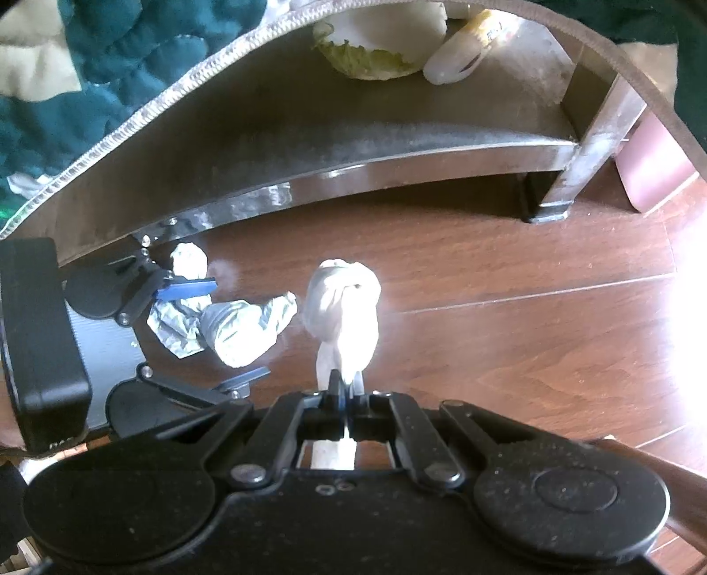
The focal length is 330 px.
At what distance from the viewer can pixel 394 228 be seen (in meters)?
0.26

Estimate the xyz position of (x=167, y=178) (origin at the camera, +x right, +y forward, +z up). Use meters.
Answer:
(-0.124, 0.190, 0.082)

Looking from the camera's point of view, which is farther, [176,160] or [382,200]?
[382,200]

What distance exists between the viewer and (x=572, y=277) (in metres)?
0.22

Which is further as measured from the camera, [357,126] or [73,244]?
[73,244]

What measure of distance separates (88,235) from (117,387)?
142 millimetres

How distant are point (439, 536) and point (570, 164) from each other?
0.20m

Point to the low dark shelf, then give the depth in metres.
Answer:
[353,146], 0.163 metres

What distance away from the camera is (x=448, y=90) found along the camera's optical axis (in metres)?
0.15

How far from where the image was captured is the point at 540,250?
22.8 centimetres

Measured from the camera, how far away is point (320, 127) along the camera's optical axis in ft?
0.55

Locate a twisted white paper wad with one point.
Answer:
[342, 309]

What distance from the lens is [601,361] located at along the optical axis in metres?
0.20

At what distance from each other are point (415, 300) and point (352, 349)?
4.98 inches

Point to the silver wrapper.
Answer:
[230,322]

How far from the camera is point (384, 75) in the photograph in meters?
0.16

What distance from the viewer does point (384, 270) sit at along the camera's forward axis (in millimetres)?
253

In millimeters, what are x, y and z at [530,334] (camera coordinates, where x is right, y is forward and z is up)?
(139, 221, -27)

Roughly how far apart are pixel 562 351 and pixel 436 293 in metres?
0.11
